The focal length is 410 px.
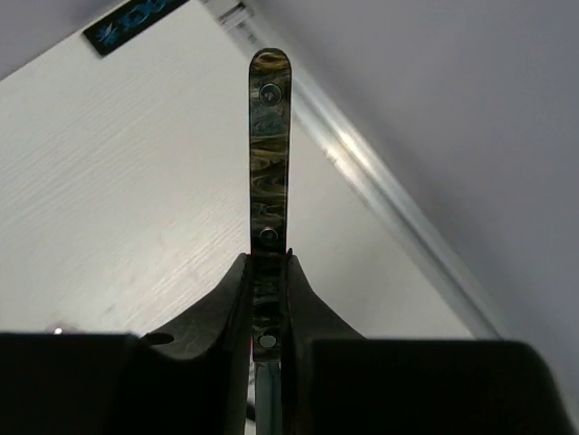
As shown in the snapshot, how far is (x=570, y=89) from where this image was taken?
0.211m

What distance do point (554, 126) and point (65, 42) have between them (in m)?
0.418

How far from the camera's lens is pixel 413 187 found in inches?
16.01

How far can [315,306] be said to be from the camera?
0.095 metres

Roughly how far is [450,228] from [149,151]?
0.299 meters

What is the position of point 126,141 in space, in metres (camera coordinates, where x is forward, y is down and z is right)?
(0.386, -0.072, -0.154)

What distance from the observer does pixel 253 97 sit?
0.396 ft

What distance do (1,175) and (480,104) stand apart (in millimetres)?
404

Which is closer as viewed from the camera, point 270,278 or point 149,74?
point 270,278

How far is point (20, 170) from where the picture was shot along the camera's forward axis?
1.222 feet

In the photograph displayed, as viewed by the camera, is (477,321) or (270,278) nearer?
(270,278)

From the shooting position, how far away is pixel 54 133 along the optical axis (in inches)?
14.97

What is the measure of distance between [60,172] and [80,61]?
0.111m

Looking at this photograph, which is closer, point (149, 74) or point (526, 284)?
point (526, 284)

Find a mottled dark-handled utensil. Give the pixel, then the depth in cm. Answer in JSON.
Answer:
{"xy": [269, 119], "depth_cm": 12.3}

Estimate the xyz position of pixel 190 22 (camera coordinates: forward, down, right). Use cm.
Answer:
(40.9, -19.6, -9.9)

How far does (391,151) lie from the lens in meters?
0.396

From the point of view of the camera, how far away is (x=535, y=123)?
24.2cm
